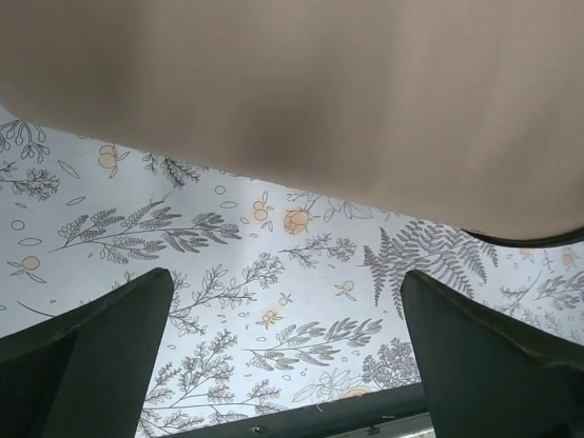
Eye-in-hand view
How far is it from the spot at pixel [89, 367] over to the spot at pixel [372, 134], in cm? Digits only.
11
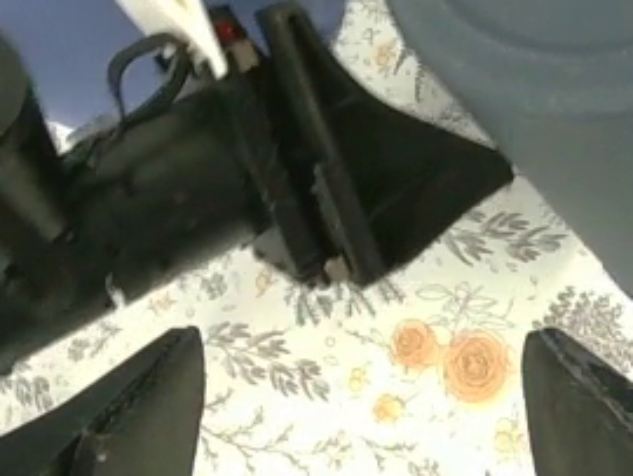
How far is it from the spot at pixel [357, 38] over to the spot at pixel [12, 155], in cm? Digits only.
40
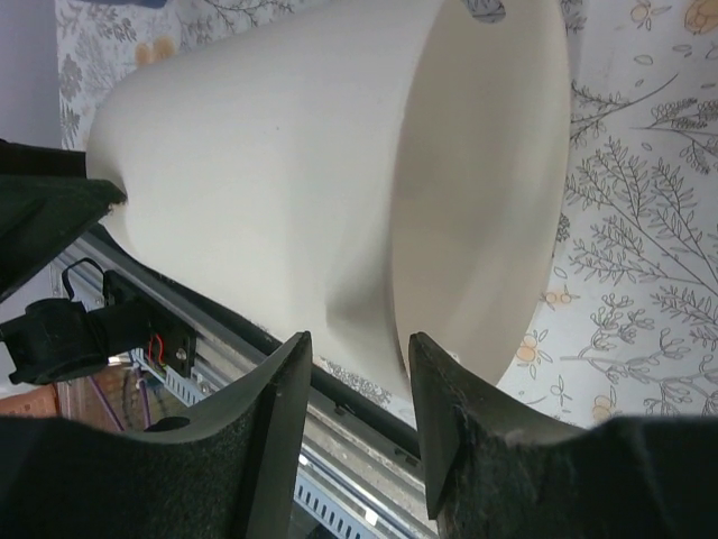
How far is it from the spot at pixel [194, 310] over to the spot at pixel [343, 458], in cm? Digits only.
25
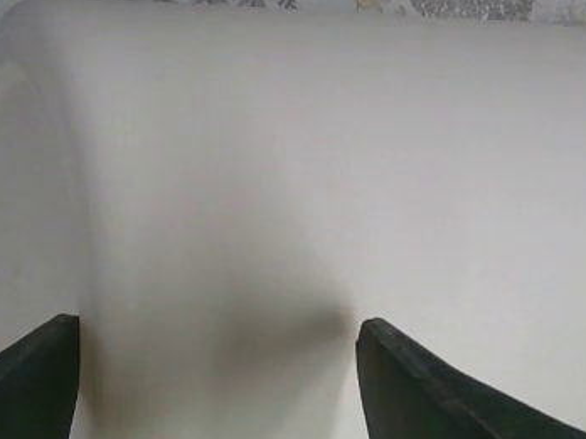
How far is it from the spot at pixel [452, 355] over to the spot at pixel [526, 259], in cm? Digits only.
3
